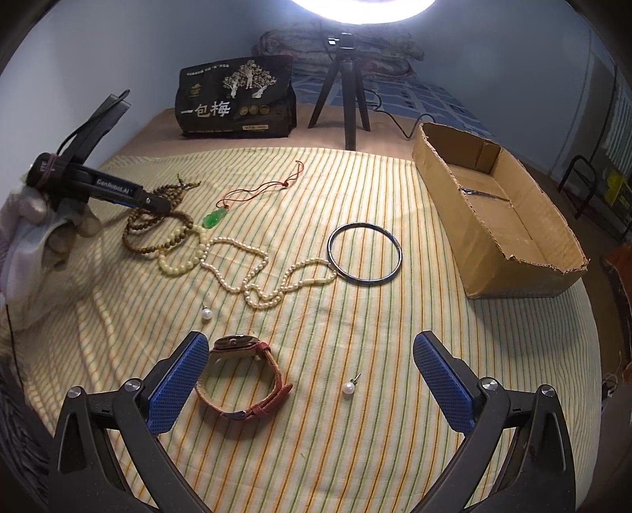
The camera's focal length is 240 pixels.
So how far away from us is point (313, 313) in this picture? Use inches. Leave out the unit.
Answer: 7.2
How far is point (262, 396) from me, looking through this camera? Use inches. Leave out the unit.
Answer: 5.7
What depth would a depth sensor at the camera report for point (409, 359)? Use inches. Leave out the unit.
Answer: 6.3
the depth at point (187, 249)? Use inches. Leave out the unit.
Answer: 8.8
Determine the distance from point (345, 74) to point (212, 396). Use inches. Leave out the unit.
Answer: 16.8
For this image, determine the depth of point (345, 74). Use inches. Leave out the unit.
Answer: 11.4
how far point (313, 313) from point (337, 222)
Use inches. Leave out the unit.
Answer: 4.0
